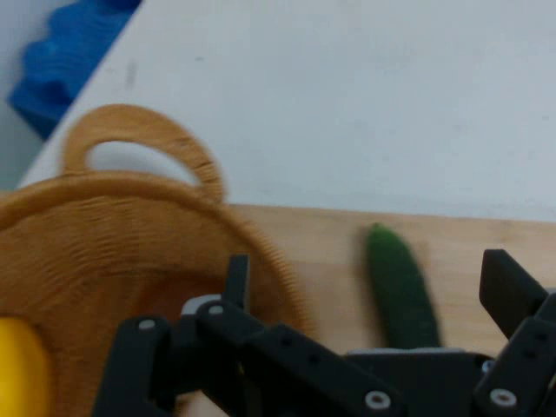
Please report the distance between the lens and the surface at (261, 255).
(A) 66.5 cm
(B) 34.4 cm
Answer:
B
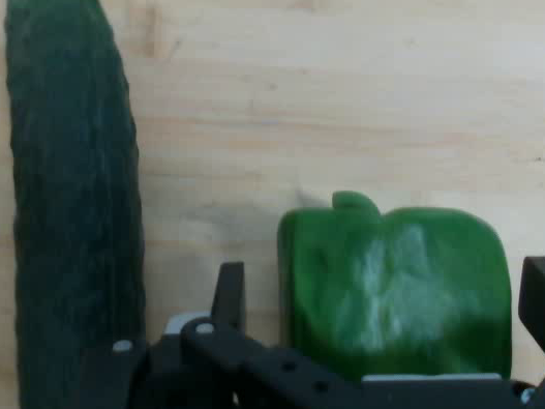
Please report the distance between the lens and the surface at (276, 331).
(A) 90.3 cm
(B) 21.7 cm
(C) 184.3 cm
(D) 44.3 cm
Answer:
B
